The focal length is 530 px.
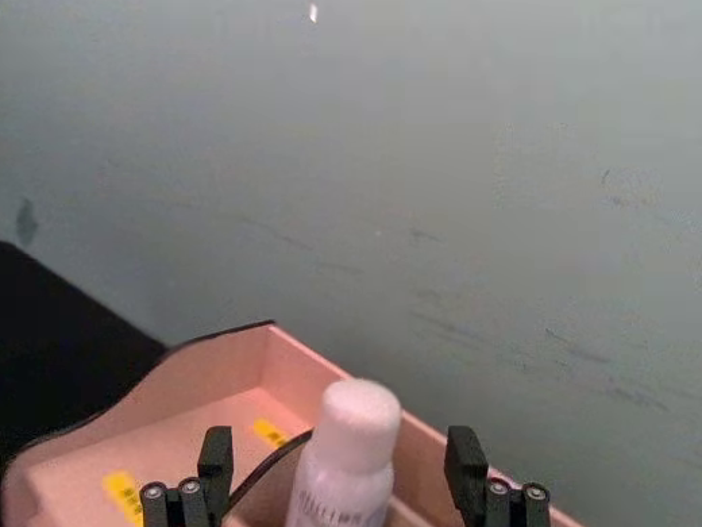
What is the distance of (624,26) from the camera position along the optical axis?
302mm

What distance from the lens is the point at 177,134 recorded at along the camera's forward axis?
0.532 metres

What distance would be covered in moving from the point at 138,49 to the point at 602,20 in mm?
442

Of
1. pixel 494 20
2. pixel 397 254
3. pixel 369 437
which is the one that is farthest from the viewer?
pixel 397 254

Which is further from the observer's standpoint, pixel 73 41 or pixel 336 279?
pixel 73 41

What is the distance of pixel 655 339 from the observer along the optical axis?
1.051 ft

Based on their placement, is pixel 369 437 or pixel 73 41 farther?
pixel 73 41

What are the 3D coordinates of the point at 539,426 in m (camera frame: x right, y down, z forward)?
(0.128, 0.112, 0.370)

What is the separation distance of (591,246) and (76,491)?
0.330 m

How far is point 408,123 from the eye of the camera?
15.18 inches

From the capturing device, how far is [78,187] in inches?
25.91

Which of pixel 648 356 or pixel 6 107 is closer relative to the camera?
pixel 648 356

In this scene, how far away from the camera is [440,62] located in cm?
36.4

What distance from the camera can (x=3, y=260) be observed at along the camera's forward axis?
2.390ft

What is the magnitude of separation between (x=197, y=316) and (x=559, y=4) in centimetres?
43.0

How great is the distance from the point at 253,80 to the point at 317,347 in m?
0.242

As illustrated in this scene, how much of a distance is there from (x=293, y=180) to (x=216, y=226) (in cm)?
11.2

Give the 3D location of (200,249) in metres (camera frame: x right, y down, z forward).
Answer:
(-0.156, -0.015, 0.542)

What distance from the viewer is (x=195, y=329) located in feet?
1.871

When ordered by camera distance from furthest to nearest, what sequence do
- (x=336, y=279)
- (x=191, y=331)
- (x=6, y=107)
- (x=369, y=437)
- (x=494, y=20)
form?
(x=6, y=107)
(x=191, y=331)
(x=336, y=279)
(x=494, y=20)
(x=369, y=437)

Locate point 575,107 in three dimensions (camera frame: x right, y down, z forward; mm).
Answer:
(132, -92, 323)

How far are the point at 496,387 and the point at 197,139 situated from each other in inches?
13.98

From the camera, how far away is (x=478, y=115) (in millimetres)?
356
